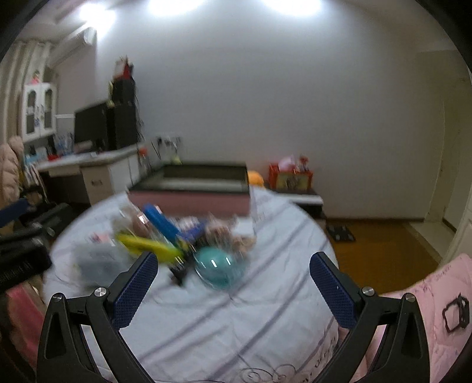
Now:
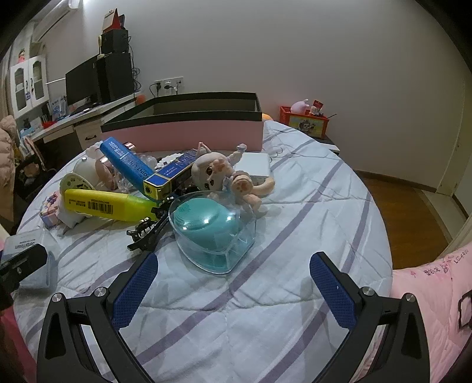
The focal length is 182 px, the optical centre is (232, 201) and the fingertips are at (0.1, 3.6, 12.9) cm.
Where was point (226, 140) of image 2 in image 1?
[224, 209]
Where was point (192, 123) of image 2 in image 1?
[201, 197]
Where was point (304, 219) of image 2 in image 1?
[274, 260]
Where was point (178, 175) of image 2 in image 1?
[197, 235]
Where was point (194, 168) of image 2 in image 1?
[207, 232]
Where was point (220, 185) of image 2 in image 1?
[223, 242]
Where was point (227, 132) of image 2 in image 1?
[225, 204]
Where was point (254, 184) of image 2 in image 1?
[244, 243]
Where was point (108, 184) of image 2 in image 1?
[140, 233]
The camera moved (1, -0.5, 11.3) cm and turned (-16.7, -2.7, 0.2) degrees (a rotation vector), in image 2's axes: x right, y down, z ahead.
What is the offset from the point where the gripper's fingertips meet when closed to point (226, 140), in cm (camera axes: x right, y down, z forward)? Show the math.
In image 1: (224, 209)
Lens distortion: too large to triangulate
Depth: about 24.8 cm
Right of the camera: about -0.8 cm
Down from the camera: about -8.6 cm
Offset = (right, down, depth) - fingertips = (-0.8, -8.6, 24.8) - (0.1, 3.6, 12.9) = (-0.9, -12.2, 11.9) cm
Is that point where the fingertips would close? no
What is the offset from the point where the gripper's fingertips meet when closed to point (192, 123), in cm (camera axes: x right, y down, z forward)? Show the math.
In image 1: (201, 197)
Lens distortion: too large to triangulate
Depth: about 23.4 cm
Right of the camera: about -5.6 cm
Down from the camera: about -11.0 cm
Offset = (right, down, depth) - fingertips = (-5.6, -11.0, 23.4) - (0.1, 3.6, 12.9) = (-5.7, -14.6, 10.5) cm
Is that point where the fingertips would close? no
